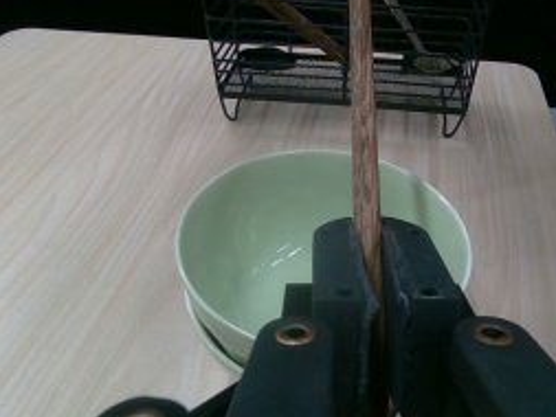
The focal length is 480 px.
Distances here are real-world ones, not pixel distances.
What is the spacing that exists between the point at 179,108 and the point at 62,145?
102 millimetres

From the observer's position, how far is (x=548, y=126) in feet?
1.325

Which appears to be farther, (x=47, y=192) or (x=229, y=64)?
(x=229, y=64)

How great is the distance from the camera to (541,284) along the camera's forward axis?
0.273 meters

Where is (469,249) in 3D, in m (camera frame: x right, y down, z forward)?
(0.077, 0.016, 0.186)

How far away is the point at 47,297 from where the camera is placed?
28.7 cm

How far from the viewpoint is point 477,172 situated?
35.8 centimetres

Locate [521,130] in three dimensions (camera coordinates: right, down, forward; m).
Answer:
(0.213, -0.068, 0.399)

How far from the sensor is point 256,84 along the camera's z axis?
1.445 ft

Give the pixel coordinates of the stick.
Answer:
(361, 152)

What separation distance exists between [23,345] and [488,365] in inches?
10.53

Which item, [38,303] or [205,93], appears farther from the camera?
[205,93]

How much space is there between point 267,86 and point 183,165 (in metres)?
0.117

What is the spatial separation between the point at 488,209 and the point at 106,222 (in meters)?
0.265

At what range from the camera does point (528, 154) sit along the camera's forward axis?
373mm

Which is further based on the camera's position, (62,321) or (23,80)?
(23,80)

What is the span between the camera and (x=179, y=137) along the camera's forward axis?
40.9 cm

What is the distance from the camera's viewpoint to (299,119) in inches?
16.62
